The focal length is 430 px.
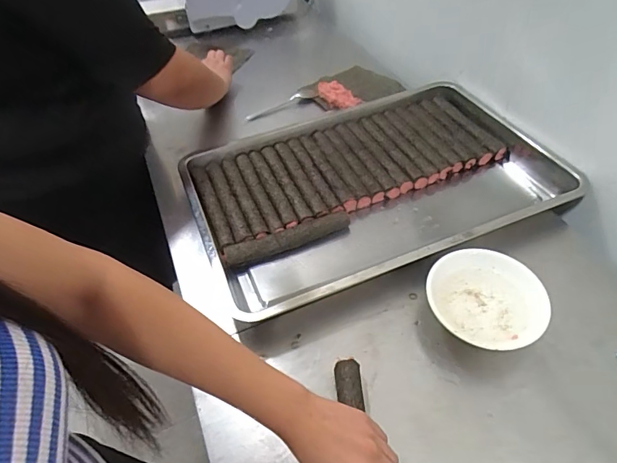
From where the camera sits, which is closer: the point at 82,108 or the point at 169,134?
the point at 82,108

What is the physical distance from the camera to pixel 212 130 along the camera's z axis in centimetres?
96.7

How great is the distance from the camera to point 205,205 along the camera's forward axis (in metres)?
0.709

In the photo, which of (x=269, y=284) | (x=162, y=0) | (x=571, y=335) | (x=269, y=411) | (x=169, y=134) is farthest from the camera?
(x=162, y=0)

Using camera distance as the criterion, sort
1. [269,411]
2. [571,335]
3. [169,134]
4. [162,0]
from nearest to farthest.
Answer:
[269,411] < [571,335] < [169,134] < [162,0]

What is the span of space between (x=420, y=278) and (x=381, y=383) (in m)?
0.158

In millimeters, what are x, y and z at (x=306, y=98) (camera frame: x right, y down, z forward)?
(-5, -294, 942)

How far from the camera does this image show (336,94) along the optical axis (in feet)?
2.975

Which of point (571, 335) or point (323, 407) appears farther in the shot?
point (571, 335)

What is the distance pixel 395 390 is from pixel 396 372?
0.072 ft

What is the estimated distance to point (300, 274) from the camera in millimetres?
644

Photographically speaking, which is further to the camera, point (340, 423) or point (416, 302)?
point (416, 302)

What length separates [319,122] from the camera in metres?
0.834

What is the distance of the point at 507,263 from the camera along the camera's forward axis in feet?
1.871

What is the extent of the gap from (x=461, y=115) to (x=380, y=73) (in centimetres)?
29.2

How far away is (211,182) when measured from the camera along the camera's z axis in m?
0.751

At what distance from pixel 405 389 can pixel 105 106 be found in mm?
609

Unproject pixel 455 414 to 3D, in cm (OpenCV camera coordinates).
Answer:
(16.9, 21.0, 49.0)

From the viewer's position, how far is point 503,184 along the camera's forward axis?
73.2 cm

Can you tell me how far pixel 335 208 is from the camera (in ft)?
2.257

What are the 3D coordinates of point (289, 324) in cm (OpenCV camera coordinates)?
(-2.5, 12.5, 57.6)

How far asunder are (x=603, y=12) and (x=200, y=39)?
916mm

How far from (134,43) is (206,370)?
55.7cm
